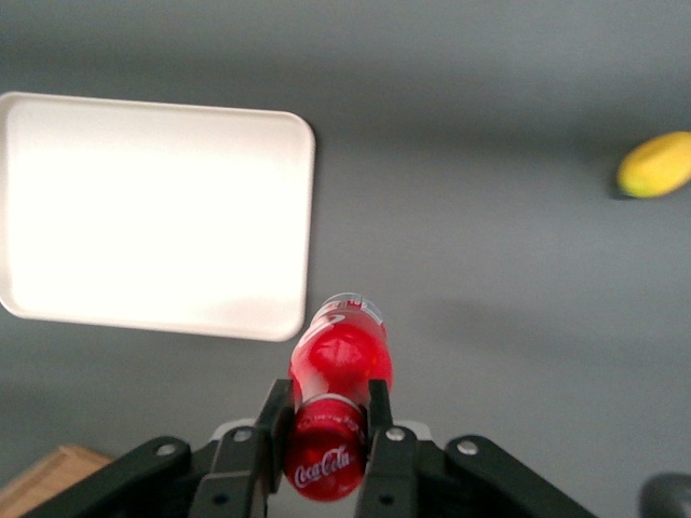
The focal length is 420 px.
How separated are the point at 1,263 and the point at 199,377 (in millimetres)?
273

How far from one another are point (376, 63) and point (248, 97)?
148 millimetres

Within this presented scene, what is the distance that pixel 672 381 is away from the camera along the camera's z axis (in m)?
0.51

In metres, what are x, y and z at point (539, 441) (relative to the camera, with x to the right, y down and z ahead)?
(0.238, 0.230, 0.521)

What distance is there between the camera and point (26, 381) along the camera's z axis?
524 millimetres

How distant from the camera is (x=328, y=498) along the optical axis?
126 millimetres

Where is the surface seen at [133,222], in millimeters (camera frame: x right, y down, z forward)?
(-258, -44, 492)

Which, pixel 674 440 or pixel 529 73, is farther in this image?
pixel 674 440

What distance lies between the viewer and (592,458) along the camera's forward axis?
0.52 metres

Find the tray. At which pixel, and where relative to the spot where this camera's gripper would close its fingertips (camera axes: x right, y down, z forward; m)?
[151, 210], offset (-0.225, -0.111, 0.334)

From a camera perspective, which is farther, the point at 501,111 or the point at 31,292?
the point at 31,292

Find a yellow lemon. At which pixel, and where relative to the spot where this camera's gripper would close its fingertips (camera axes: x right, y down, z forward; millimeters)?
(654,164), offset (334, -155, 284)

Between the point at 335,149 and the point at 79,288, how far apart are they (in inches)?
13.95

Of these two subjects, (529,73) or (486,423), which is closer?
(529,73)

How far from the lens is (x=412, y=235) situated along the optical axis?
1.603 ft

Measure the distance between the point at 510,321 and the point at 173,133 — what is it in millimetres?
454

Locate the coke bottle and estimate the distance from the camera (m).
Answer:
(337, 372), 0.161 m

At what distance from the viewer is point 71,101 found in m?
0.47

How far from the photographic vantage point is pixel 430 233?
488 mm

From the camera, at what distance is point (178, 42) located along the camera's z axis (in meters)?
0.46
